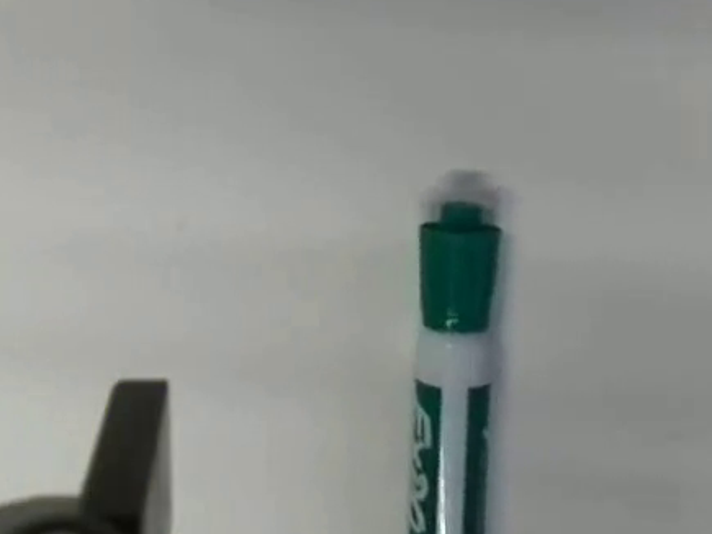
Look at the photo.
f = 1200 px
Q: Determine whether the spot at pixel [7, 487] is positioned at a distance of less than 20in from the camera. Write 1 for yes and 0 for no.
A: 1
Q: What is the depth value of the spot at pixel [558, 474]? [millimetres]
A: I'd estimate 289mm.
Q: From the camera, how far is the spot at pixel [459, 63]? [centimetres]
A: Estimated at 26.9cm.
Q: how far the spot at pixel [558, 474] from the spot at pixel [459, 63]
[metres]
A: That's roughly 0.100m.
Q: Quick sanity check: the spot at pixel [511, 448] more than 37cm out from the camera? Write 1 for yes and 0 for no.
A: 0
